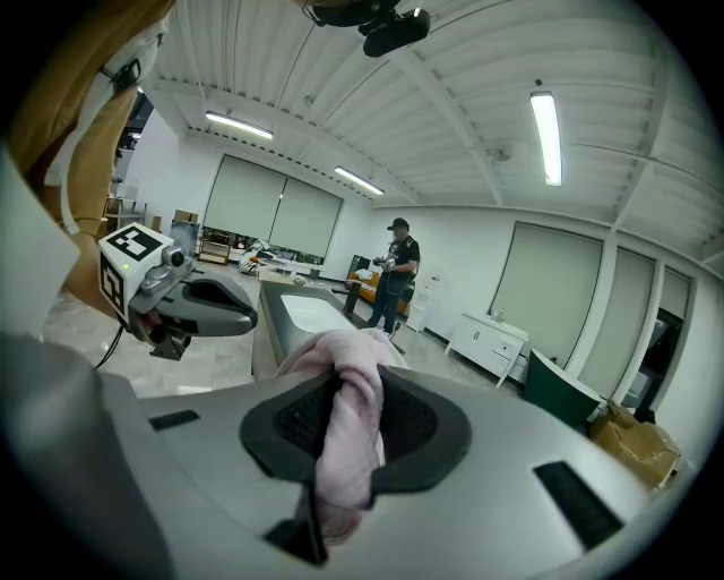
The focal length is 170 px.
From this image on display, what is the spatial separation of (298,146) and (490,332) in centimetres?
488.1

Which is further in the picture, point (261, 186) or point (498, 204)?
point (261, 186)

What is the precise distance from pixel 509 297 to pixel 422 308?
159.5cm

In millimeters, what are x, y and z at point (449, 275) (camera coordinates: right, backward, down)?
(1792, -3230, -166)

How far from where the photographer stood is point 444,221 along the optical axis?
345.1 centimetres

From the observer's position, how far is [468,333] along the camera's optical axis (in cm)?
229.5

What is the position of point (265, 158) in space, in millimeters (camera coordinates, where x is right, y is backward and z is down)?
(-2404, -3377, -3161)

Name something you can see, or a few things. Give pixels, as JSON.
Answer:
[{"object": "person", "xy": [396, 283]}]

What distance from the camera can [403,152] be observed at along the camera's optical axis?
2.32 meters

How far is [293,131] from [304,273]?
3687mm

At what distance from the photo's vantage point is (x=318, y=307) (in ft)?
3.11

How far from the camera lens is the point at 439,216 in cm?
355.2

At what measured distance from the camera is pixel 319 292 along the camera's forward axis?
46.63 inches

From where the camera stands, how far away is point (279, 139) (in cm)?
271.1

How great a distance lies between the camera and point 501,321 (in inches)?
91.32

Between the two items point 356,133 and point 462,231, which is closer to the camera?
point 356,133

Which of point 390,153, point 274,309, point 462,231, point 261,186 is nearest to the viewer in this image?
point 274,309

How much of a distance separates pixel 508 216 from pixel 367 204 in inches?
158.84
